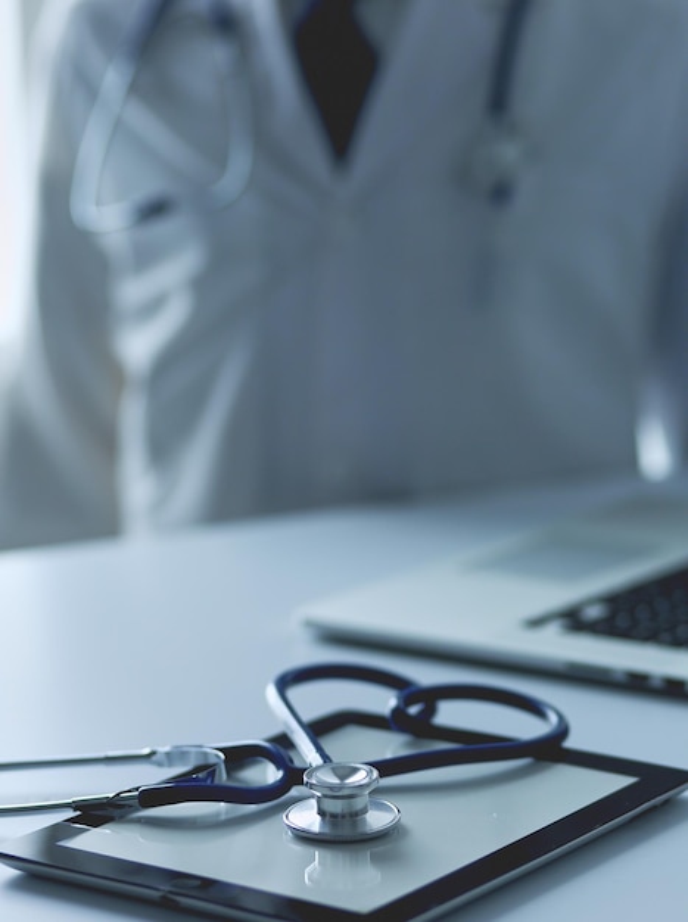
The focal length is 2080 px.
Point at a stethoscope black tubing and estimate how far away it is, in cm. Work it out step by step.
Location: (401, 720)
Opposite edges: (100, 804), (551, 707)
Span in the image = √((551 - 100)² + (804 - 707)²) = 461 px
Real span ≈ 19.5 cm
Depth = focal length · real span / span in the image = 2080 · 19.5 / 461 = 88.0 cm
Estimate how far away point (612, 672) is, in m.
1.05
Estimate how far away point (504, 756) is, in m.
0.88
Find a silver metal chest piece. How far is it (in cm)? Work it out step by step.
Location: (341, 804)
Opposite edges: (285, 812), (394, 804)
Span in the image = √((394 - 285)² + (812 - 804)²) = 109 px
Real span ≈ 4.2 cm
Depth = focal length · real span / span in the image = 2080 · 4.2 / 109 = 80.1 cm
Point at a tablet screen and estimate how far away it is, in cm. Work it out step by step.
Location: (374, 865)
Opposite edges: (74, 847), (631, 781)
Span in the image = √((631 - 74)² + (847 - 781)²) = 561 px
Real span ≈ 21.7 cm
Depth = focal length · real span / span in the image = 2080 · 21.7 / 561 = 80.5 cm
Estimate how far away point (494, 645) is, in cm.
110.7
